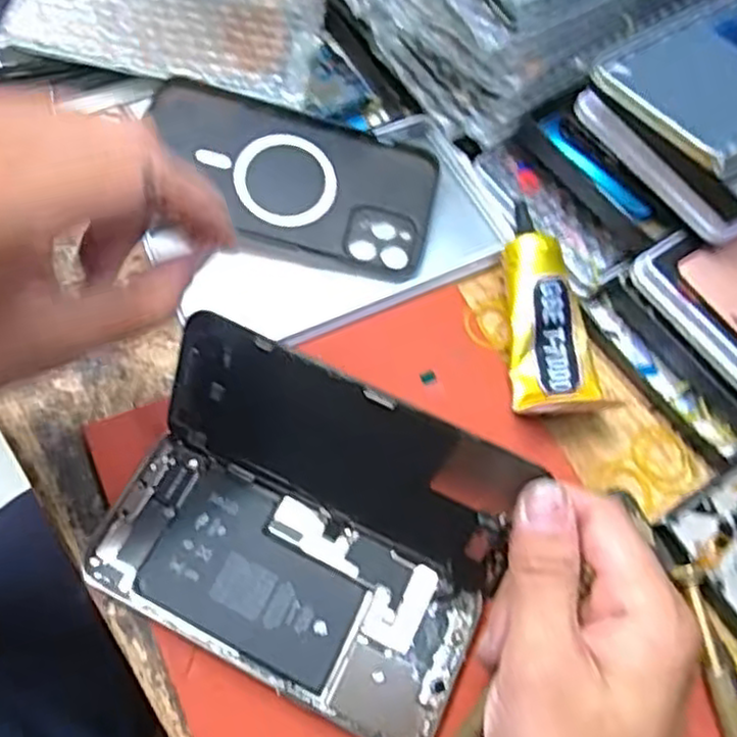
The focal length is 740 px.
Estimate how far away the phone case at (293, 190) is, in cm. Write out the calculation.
Edges: (147, 114), (435, 200)
True size ≈ 16.4 cm
Apparent size = √((435 − 147)² + (200 − 114)²) = 301 px
Distance = focal length × true size ÷ apparent size = 740 × 16.4 ÷ 301 = 40.3 cm
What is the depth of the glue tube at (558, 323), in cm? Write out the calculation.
Edges: (516, 201), (592, 410)
True size ≈ 11.0 cm
Apparent size = √((592 − 516)² + (410 − 201)²) = 222 px
Distance = focal length × true size ÷ apparent size = 740 × 11.0 ÷ 222 = 36.7 cm
